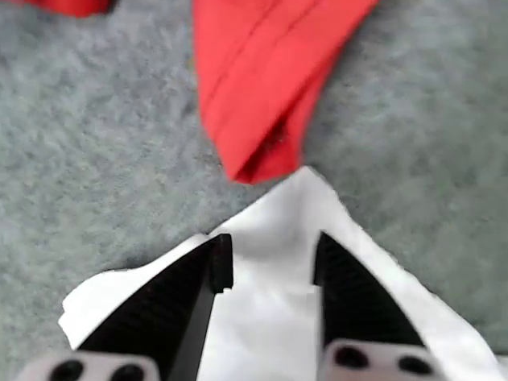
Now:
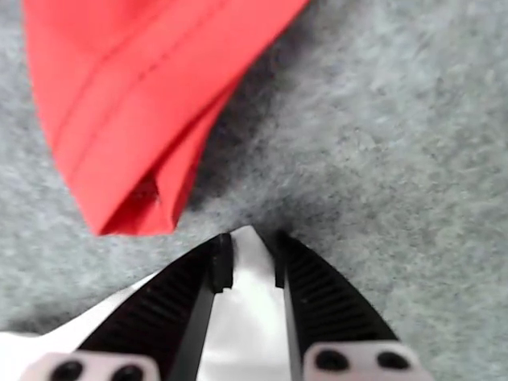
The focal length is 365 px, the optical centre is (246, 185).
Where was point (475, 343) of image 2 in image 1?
[502, 259]
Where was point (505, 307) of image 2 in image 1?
out of view
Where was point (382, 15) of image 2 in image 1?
out of view
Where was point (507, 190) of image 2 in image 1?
out of view
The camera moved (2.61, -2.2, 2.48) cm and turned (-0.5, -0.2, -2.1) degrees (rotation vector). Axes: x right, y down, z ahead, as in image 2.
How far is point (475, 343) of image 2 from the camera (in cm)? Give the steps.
Same point in image 1: (502, 259)
Lens distortion: small
Without the rotation = (502, 259) rotated by (0.5, 0.2, 2.1) degrees = (501, 265)
Shift in y = 265 - 343 = -78 px
Pixels from centre = 265 - 185 = 80 px
Depth = (focal length · move down - pixels from centre · move ahead) / shift = (365 · (-2.2) - 80 · 2.48) / (-78) = (-803 - 198.4) / (-78) = -1001.4 / (-78) = 12.8 cm
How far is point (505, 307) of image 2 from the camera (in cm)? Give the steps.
Same point in image 1: out of view, so can't triangulate
Depth ≈ 11.8 cm
